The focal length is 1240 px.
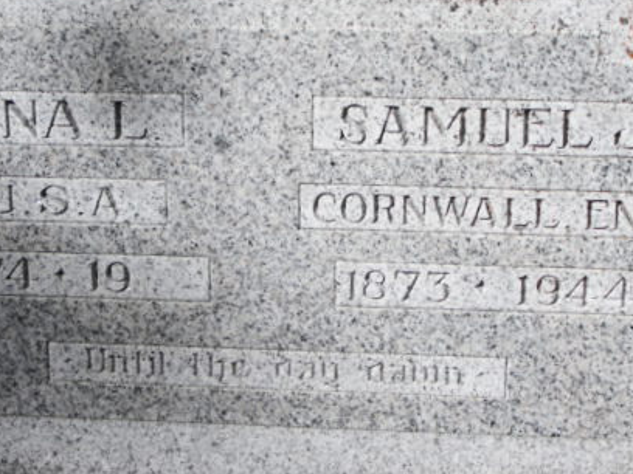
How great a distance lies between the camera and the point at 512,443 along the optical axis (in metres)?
2.21

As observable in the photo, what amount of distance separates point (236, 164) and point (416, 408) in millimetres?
540

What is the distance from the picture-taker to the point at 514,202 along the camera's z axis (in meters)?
2.13

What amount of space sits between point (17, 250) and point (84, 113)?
28 cm

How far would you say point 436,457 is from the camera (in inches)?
88.0

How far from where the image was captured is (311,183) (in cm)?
215

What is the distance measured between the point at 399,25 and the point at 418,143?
0.20 meters

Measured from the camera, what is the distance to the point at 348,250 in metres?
2.17

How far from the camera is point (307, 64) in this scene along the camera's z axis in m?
2.10

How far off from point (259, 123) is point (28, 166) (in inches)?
16.7

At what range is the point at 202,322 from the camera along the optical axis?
2229mm

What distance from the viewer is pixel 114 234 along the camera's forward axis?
2208 millimetres

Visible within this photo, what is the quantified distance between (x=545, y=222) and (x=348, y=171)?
35 cm

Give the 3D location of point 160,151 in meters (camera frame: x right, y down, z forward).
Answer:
(-0.27, -0.15, 2.16)

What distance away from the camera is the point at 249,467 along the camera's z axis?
2271 millimetres

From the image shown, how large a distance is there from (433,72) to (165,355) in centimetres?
70

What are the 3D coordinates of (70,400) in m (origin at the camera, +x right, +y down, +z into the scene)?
(-0.45, 0.30, 2.28)

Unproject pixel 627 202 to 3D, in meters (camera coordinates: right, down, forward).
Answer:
(0.53, -0.06, 2.11)
